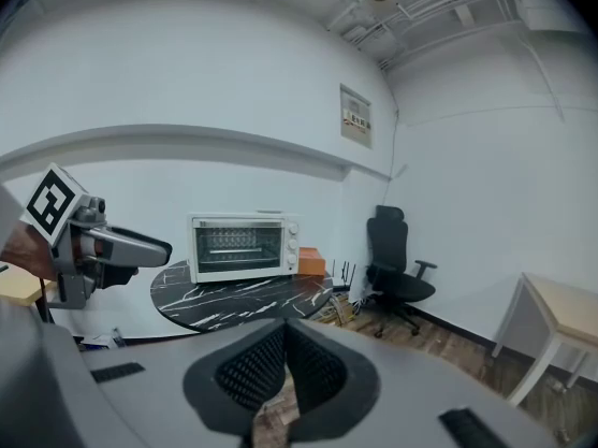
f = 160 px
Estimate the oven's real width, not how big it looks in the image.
About 241 millimeters across.

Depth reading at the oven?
575 millimeters or so.

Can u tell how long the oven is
close to 400 millimeters

